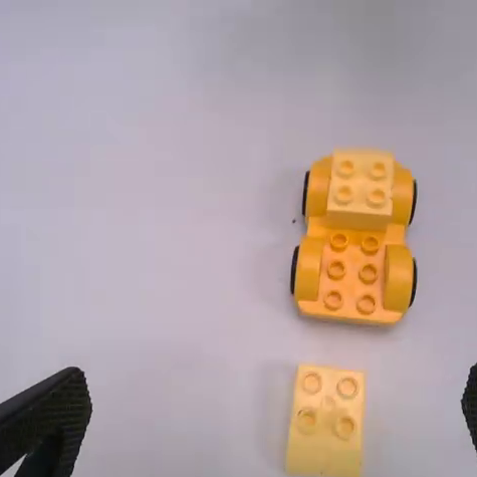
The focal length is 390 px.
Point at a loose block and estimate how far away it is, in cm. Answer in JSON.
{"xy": [326, 433], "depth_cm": 16.9}
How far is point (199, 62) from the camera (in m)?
0.30
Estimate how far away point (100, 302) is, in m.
0.23
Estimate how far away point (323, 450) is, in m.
0.17
